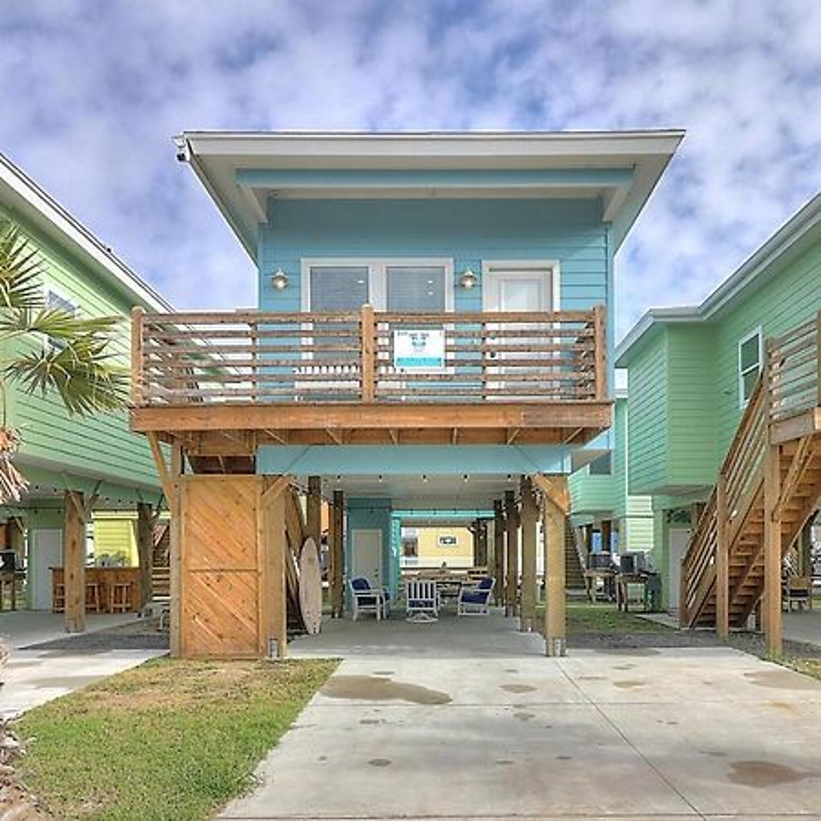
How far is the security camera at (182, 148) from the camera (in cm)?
1275.8
